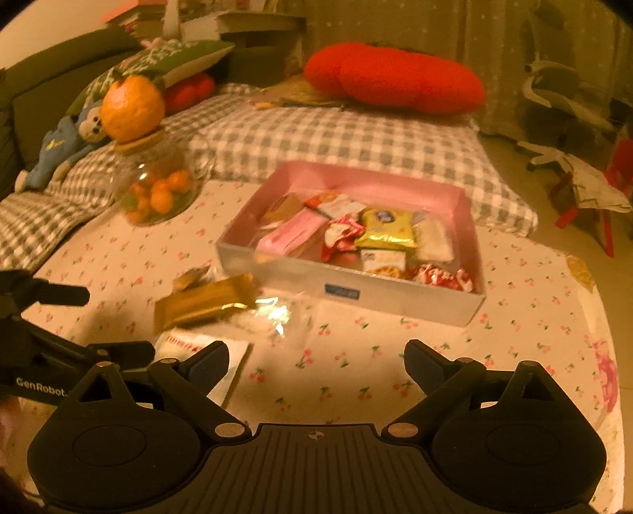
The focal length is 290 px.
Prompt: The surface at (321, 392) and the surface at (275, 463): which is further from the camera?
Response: The surface at (321, 392)

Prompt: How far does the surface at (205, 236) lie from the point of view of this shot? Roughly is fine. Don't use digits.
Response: Fourteen inches

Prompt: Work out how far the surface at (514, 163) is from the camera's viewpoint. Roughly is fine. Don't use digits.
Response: Fifty-two inches

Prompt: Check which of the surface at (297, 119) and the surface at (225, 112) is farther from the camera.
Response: The surface at (225, 112)

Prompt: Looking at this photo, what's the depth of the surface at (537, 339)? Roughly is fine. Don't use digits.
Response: Nine inches

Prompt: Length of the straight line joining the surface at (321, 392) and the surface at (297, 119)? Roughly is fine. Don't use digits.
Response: Seventeen inches

